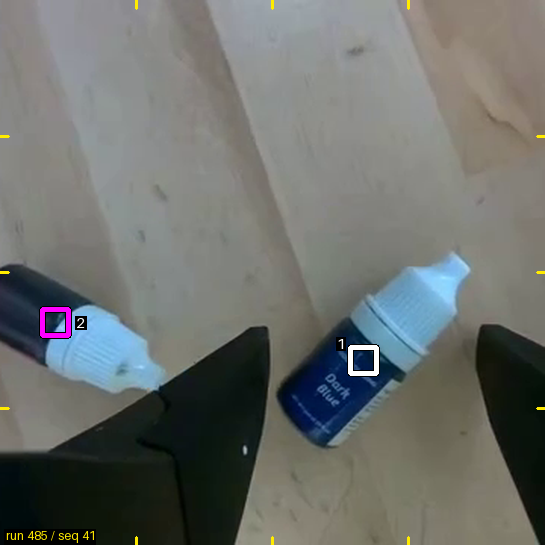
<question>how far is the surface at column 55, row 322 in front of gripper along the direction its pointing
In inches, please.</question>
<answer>approx. 0.3 inches</answer>
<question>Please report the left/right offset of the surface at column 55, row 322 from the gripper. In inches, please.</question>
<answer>3.0 inches left</answer>
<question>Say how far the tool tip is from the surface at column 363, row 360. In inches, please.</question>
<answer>approx. 0.5 inches</answer>
